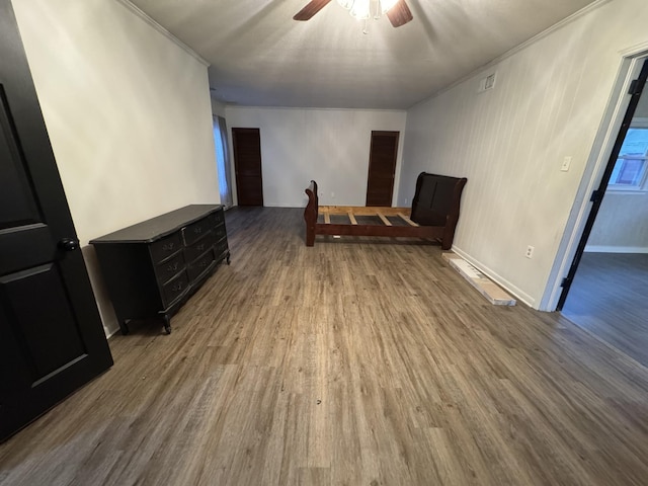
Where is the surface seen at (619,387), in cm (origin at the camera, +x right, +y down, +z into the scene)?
(183, 89, 155)

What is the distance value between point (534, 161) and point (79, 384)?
3897 mm

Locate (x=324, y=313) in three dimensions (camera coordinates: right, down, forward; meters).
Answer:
(0.00, 0.63, 2.25)

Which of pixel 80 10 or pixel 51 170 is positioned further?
pixel 80 10

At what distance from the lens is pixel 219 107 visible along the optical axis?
574 centimetres

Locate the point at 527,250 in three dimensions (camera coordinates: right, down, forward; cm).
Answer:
(198, 7, 244)

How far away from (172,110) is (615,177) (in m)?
5.95

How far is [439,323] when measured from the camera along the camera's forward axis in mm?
2141

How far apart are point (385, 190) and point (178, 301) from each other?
583cm

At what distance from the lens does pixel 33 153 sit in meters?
1.16

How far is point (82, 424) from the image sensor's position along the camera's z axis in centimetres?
128

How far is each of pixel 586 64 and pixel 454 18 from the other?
1073 mm

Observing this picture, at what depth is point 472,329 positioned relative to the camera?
2070 millimetres

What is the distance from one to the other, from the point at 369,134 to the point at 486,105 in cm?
349

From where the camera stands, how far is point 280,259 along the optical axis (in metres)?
3.42

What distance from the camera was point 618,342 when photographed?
1942mm

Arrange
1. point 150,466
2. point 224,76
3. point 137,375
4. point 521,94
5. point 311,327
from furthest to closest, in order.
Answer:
point 224,76 > point 521,94 > point 311,327 > point 137,375 > point 150,466

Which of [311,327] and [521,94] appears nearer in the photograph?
[311,327]

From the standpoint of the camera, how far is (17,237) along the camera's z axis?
114cm

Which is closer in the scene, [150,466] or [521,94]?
[150,466]

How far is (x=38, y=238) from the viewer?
1.21 meters

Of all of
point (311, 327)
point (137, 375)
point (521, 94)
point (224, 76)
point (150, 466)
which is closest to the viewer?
point (150, 466)

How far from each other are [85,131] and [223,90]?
350 cm
